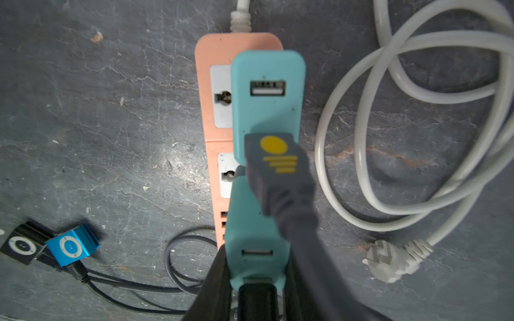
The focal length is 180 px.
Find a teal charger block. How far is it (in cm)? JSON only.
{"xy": [266, 108], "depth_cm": 6.5}
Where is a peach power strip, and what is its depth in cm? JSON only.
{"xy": [218, 47], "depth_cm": 9.7}
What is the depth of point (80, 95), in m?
0.13
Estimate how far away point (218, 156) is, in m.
0.12
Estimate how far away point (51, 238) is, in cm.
18.1
